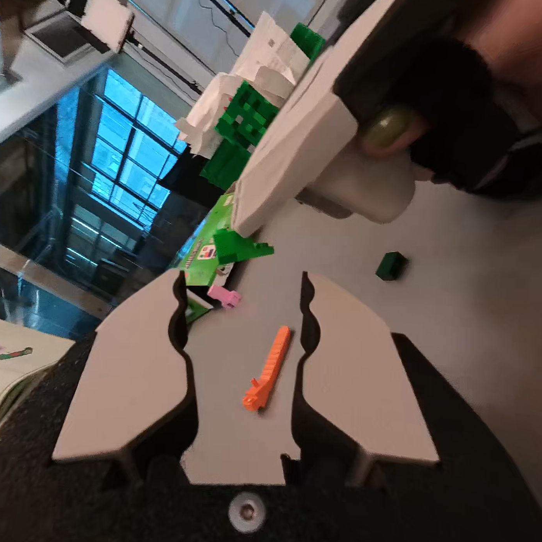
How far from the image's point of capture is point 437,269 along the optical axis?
0.582ft

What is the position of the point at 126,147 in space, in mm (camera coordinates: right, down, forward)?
(-2270, -1879, 4824)

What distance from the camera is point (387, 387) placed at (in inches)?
2.99

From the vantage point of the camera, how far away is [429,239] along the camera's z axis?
0.644 feet

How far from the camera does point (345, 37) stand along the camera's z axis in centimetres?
12.1

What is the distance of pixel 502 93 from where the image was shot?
0.437ft

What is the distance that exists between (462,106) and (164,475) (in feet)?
0.430

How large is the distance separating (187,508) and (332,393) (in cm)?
4.0

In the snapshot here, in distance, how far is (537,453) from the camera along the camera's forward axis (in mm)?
100

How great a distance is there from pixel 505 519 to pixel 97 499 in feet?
0.223

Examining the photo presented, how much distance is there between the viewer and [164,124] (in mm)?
4612

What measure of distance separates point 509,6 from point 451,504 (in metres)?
0.135

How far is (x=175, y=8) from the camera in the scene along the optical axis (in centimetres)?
373.4

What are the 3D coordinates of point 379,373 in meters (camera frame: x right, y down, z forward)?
(0.027, 0.027, 0.080)

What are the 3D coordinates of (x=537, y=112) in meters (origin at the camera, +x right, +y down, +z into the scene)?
(0.103, -0.061, 0.138)

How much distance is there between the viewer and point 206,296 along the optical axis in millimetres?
491
